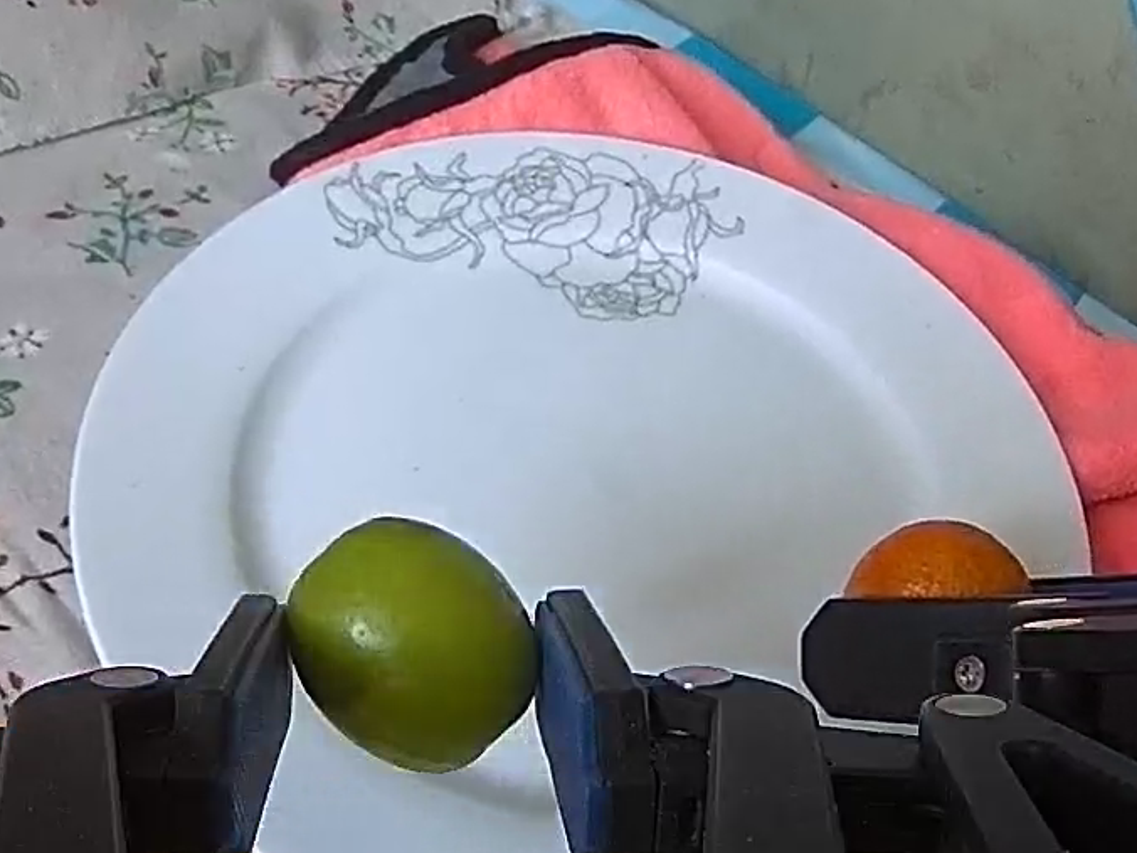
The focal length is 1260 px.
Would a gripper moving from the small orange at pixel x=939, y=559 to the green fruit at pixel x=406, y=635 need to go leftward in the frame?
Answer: Yes.
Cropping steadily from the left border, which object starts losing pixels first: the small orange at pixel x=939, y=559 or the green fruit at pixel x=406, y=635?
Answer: The green fruit.
